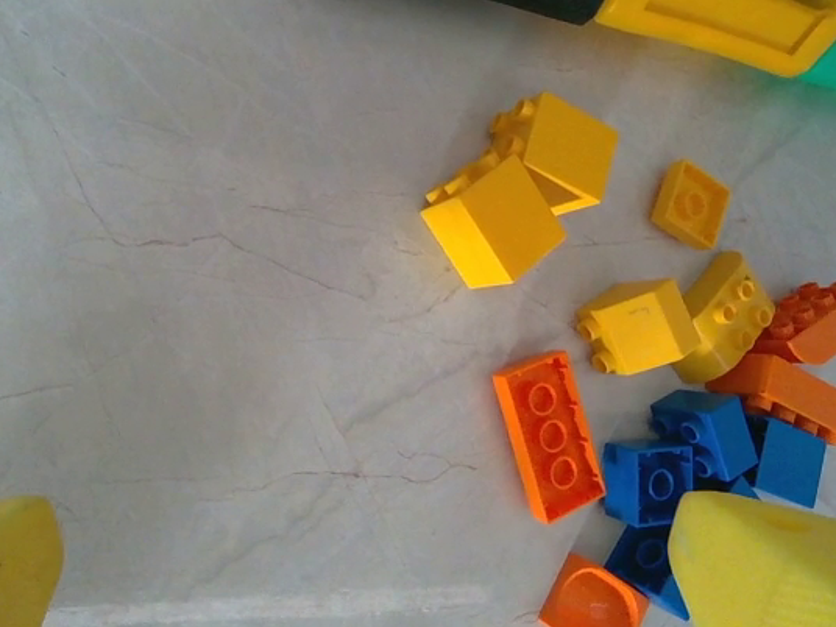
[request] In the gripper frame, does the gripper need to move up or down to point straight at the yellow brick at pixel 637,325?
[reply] Down
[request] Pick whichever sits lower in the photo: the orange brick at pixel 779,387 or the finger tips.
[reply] The finger tips
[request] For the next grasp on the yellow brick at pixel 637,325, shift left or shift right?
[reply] Right
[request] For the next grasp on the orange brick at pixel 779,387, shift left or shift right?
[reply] Right
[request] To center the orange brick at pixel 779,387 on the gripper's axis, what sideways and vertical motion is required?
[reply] Right by 0.186 metres and down by 0.082 metres
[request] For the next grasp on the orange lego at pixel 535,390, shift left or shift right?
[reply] Right
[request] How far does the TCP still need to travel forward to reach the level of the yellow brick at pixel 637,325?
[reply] Around 0.153 metres
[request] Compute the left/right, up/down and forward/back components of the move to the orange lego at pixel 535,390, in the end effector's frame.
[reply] Right by 0.072 metres, down by 0.073 metres and forward by 0.141 metres
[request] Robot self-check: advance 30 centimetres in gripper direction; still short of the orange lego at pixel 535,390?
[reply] No
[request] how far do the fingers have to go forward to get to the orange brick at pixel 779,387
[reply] Around 0.155 metres
